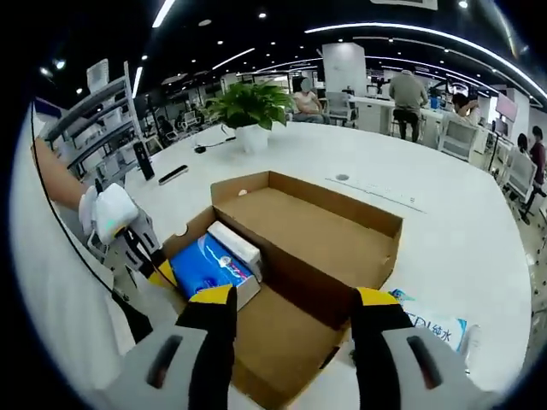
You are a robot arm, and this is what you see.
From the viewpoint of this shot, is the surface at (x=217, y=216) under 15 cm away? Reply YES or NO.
NO

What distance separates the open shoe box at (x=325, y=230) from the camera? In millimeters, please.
Approximately 273 mm

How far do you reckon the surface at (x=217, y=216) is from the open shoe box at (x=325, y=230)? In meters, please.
Approximately 0.188 m

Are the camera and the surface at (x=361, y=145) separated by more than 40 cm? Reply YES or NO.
YES

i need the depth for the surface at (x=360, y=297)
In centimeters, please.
Approximately 9.0 cm

